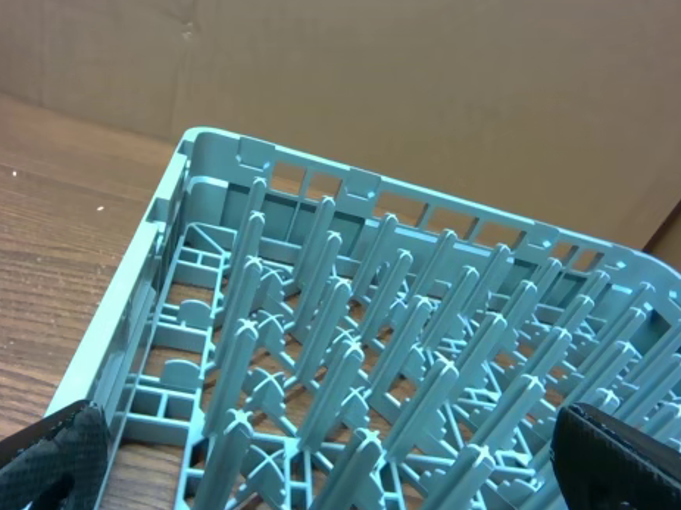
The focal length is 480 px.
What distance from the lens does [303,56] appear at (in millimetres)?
530

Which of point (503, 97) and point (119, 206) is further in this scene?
point (503, 97)

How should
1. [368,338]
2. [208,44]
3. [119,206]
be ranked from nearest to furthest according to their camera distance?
[368,338], [119,206], [208,44]

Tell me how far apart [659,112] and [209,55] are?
532 millimetres

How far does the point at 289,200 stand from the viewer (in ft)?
1.318

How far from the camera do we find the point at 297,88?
548mm

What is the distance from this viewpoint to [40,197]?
15.76 inches

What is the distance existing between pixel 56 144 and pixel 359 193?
32.7 centimetres

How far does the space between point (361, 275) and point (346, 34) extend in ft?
0.946

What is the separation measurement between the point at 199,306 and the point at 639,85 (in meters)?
0.554

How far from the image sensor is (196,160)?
1.227ft

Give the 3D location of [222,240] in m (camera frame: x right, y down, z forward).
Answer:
(-0.099, -0.012, 0.398)

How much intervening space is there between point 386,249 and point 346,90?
253 mm

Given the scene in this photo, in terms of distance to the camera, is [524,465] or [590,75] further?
[590,75]

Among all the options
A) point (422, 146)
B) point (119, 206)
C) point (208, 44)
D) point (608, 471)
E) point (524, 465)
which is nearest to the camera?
point (608, 471)

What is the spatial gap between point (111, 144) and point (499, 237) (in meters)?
0.428

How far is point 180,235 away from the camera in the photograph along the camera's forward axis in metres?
0.378

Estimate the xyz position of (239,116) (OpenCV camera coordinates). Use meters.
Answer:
(-0.121, -0.164, 0.562)

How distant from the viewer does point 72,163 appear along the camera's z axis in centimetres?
46.3

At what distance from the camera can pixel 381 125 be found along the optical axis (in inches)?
22.53

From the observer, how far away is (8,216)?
0.367m

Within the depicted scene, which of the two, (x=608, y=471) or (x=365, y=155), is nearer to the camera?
(x=608, y=471)

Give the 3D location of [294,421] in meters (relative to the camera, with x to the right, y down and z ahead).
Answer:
(-0.028, 0.100, 0.288)
